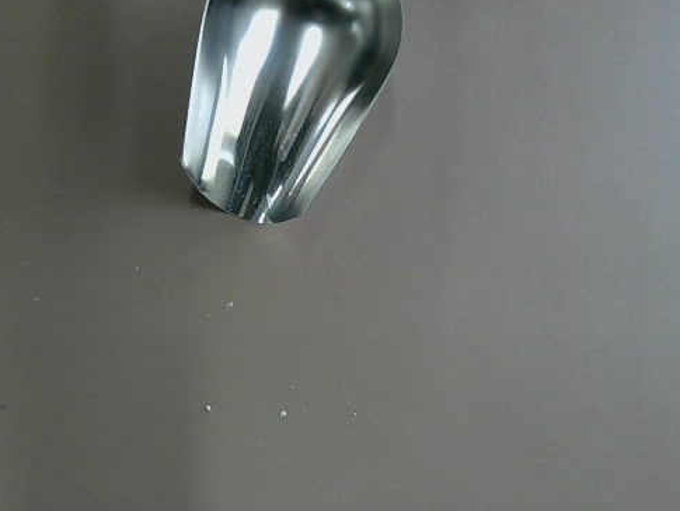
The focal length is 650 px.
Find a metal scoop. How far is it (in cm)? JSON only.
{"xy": [285, 75], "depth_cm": 32.9}
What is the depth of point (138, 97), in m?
0.349
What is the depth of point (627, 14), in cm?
36.7
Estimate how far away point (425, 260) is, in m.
0.352
